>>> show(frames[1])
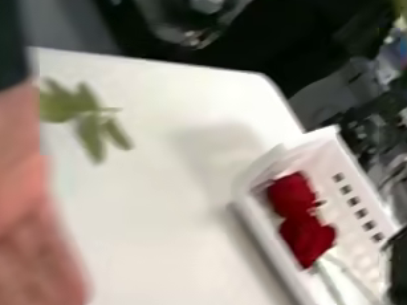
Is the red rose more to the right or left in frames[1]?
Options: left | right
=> right
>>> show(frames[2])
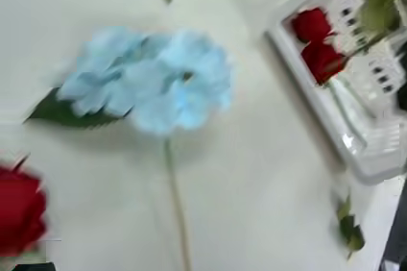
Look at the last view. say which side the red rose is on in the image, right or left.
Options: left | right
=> left
